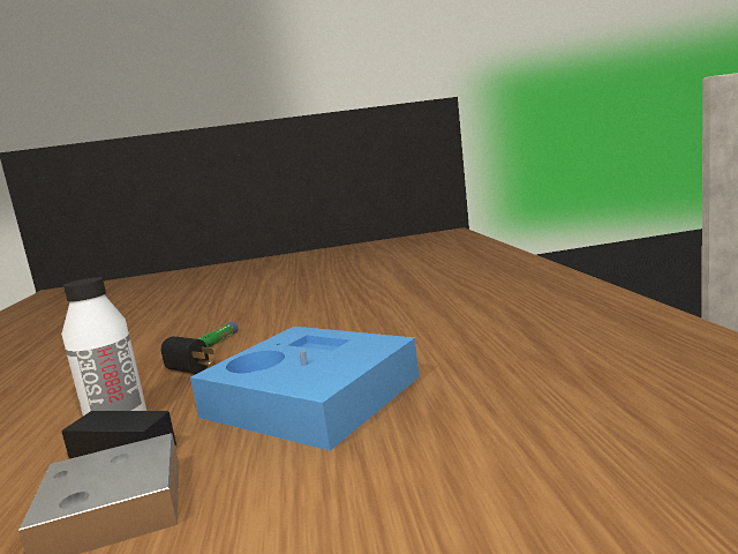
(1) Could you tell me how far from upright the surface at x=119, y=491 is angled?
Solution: About 90°
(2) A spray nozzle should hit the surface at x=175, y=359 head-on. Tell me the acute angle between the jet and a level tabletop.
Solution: About 0°
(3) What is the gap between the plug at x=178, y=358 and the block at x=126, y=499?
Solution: About 17.1 cm
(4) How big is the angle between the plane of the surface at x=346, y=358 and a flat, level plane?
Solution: About 0°
